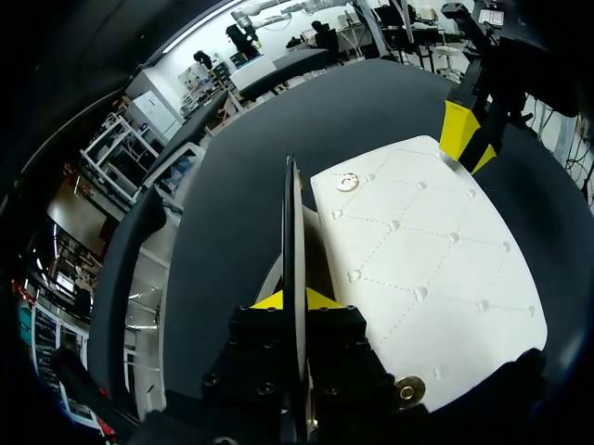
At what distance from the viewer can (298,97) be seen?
1.631ft

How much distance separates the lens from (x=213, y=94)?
3824mm

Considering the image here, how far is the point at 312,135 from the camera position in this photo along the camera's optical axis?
0.333 metres

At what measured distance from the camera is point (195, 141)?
1.198 metres

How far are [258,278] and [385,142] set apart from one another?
248mm

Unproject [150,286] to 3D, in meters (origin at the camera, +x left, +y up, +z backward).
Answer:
(1.624, -0.731, -1.654)

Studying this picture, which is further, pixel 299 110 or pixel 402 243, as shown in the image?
pixel 299 110

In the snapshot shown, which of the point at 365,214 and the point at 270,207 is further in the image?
the point at 270,207

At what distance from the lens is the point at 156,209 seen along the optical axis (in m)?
0.869

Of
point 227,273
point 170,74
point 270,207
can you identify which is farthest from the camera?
point 170,74

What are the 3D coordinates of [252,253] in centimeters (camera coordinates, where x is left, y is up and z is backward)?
(5.5, -4.2, -24.2)

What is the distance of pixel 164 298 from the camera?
4.190 feet

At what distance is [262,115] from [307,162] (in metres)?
0.362

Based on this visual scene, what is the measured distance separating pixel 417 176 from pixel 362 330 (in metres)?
0.118

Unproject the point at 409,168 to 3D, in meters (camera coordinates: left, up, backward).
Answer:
(-0.091, 0.042, -0.135)

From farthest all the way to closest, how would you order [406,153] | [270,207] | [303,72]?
[303,72] > [270,207] > [406,153]

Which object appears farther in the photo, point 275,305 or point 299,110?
point 299,110

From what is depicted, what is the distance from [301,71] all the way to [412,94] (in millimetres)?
1151

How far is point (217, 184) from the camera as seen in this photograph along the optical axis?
399 millimetres

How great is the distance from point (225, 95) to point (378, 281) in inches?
101.51

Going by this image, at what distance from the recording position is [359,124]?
292mm

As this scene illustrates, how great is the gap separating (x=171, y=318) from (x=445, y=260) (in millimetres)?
361

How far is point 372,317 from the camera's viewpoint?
91 mm
